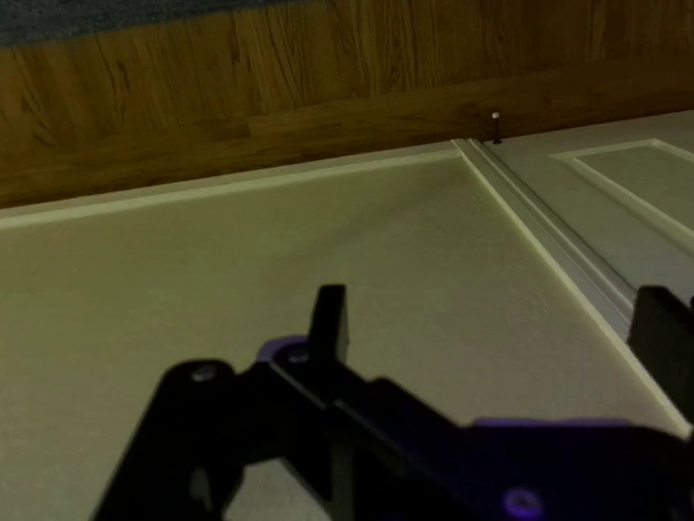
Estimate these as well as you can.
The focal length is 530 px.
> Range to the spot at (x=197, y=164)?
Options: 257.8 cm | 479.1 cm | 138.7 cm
138.7 cm
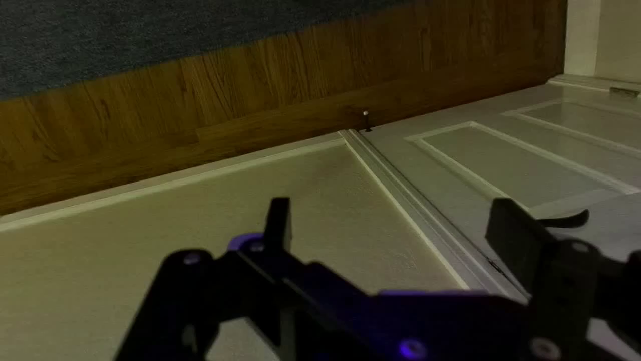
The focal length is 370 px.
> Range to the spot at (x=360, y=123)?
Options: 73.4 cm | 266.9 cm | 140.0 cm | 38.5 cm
140.0 cm
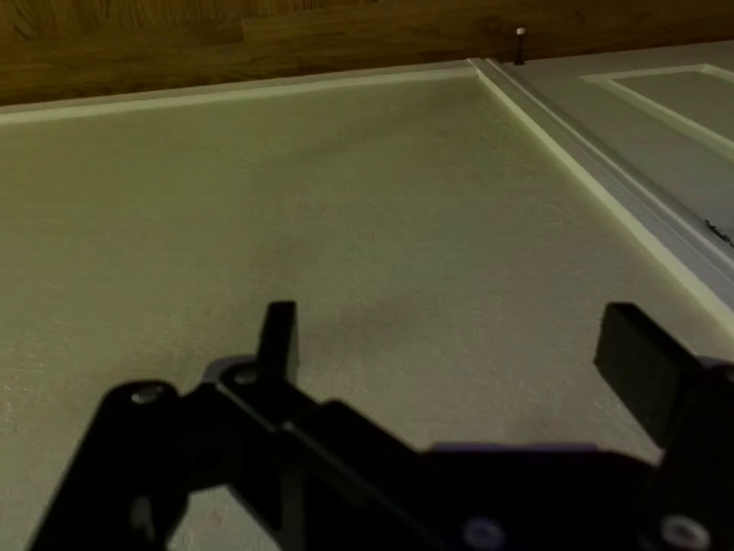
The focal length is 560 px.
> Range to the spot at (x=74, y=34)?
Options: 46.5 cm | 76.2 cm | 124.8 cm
124.8 cm
